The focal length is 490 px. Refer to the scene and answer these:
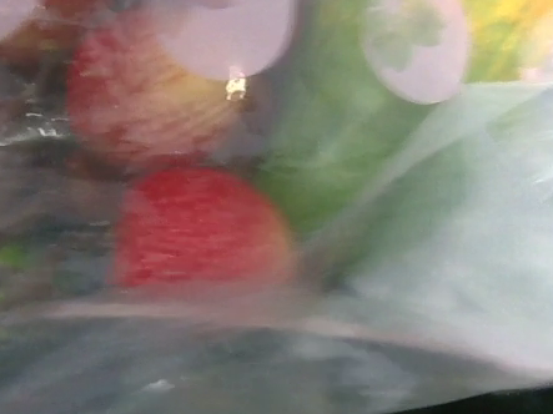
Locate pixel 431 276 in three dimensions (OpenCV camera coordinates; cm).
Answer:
(5.0, 2.3, 16.2)

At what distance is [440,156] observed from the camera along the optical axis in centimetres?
16.3

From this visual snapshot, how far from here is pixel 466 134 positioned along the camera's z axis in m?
0.167

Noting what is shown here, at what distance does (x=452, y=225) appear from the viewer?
165mm

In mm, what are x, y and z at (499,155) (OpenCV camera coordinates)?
(76, -18, 173)

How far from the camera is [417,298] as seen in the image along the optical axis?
16.0 centimetres

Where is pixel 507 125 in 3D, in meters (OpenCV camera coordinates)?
(0.079, -0.028, 0.175)

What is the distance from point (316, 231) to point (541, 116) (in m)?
0.096

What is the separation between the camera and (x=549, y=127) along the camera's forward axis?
0.178 m

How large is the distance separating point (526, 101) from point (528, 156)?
20 mm

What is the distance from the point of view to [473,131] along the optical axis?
169 mm

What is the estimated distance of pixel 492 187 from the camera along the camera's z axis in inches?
6.70

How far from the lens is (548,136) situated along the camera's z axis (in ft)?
0.583

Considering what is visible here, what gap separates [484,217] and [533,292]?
0.096ft

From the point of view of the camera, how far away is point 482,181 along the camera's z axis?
17.0cm

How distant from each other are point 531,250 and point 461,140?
0.144 feet
